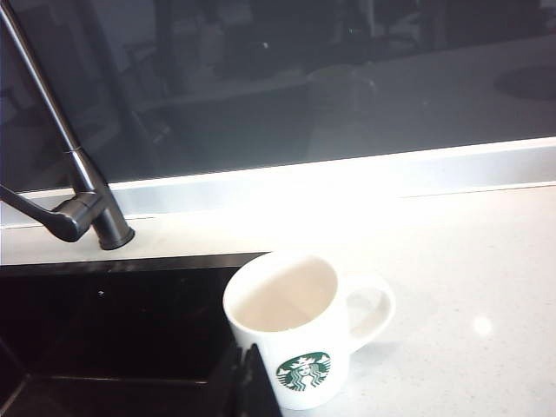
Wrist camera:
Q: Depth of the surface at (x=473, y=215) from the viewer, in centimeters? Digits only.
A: 45.2
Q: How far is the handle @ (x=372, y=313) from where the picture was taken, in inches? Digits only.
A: 13.5
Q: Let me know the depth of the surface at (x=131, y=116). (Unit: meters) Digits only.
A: 0.533
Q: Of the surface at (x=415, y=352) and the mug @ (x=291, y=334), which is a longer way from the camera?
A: surface at (x=415, y=352)
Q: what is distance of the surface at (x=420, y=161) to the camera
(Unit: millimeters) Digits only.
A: 483
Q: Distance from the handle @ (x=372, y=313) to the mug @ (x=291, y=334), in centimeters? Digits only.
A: 12.0
